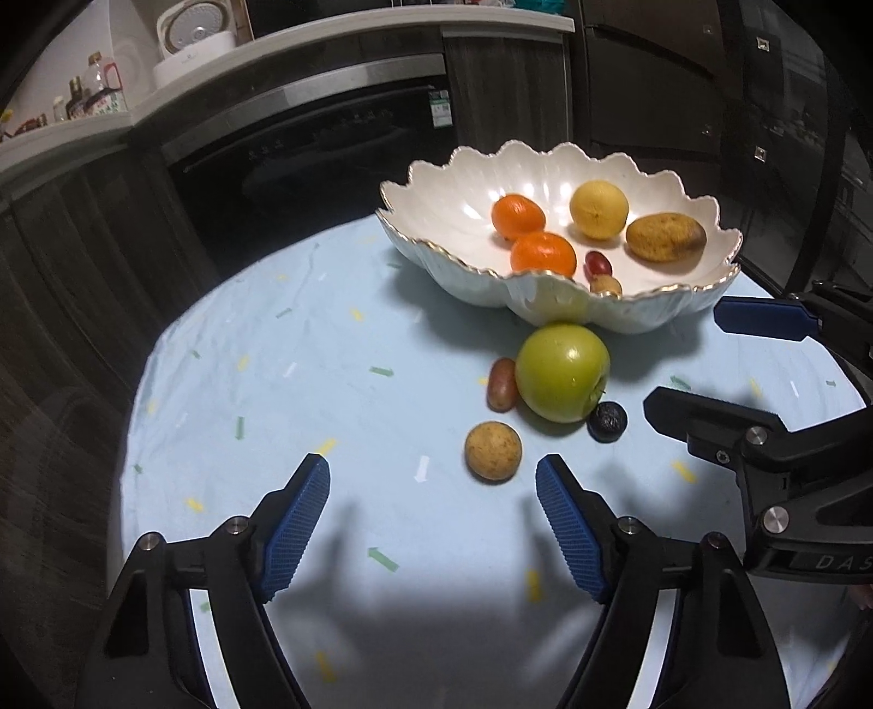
which is tinier in reality, the tan fruit at (598, 205) or the small round brown fruit at (492, 446)? Format: JSON
=> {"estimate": "small round brown fruit"}
Camera directions only: what left/right, up/down and forward/back move takes the light blue cloth at (480, 619) to the small round brown fruit at (492, 446)? [mm] Roughly is fine. Use signs: + is left and down and forward. Format: JSON
=> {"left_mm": -6, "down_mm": -69, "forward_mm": 32}
As the image shows it, is the tan fruit at (598, 205) left or right of the white scalloped bowl at (437, 217)? Format: JSON
=> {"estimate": "right"}
Vertically in the frame, which direction is the light blue cloth at (480, 619) from the tan fruit at (598, 205): down or up? Format: JSON
=> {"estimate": "down"}
Compared to the light blue cloth at (480, 619), is the white scalloped bowl at (437, 217) down or up on screen? Format: JSON
=> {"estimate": "up"}
Camera-relative depth: does the small round brown fruit at (492, 446) move closer or farther to get to the tan fruit at (598, 205)? Format: JSON
=> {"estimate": "farther"}
With the small round brown fruit at (492, 446) as the destination, does the white scalloped bowl at (437, 217) travel closer to the camera or farther from the camera? Format: JSON
=> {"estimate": "closer"}
